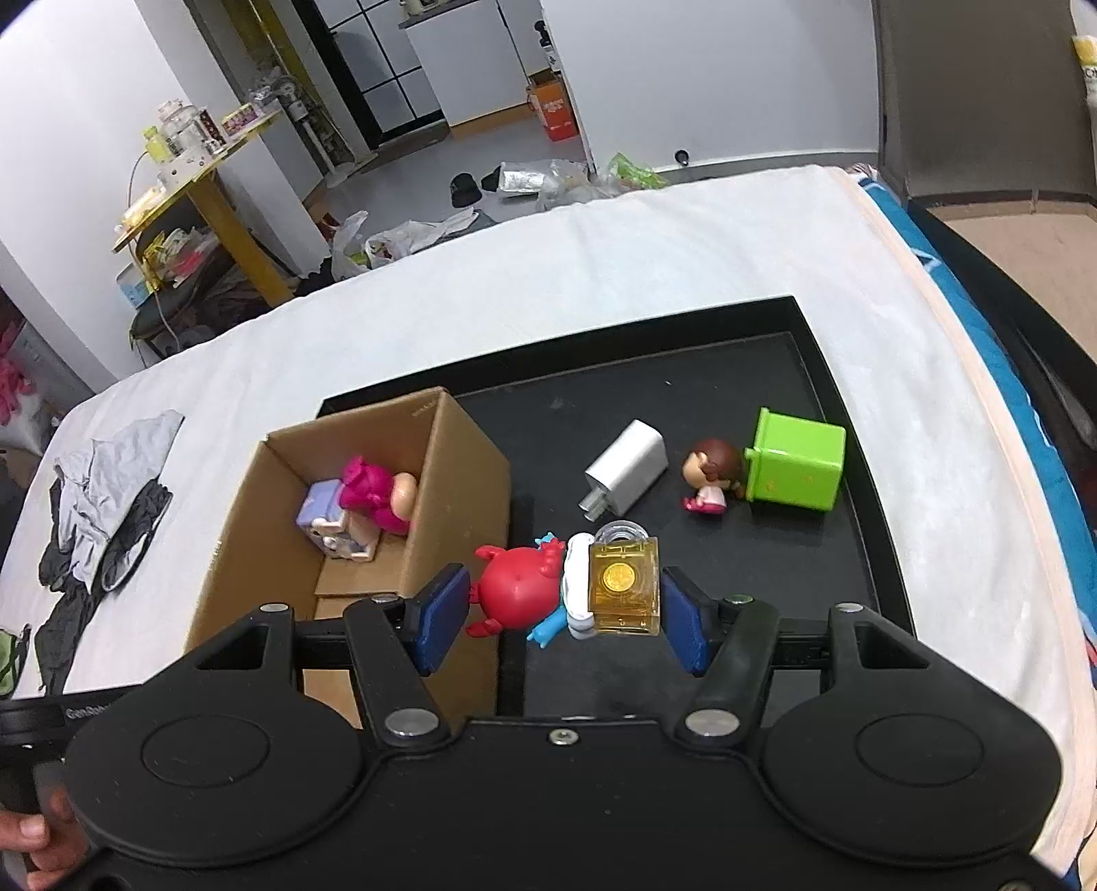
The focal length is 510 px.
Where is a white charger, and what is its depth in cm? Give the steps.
Position in the image: (628, 467)
Edges: (584, 514), (660, 434)
Span in pixels = sqrt((660 - 584)^2 + (514 - 434)^2) = 110 px
Actual span: about 6.3 cm
Depth = focal length * actual span / span in pixels = 510 * 6.3 / 110 = 29.2 cm
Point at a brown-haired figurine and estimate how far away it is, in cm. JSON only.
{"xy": [709, 472], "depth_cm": 26.3}
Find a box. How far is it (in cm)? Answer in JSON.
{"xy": [466, 494], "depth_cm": 25.5}
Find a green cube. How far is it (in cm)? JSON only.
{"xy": [795, 459], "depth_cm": 24.1}
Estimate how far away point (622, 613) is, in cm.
12.0
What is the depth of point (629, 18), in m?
0.938
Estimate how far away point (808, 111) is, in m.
1.096
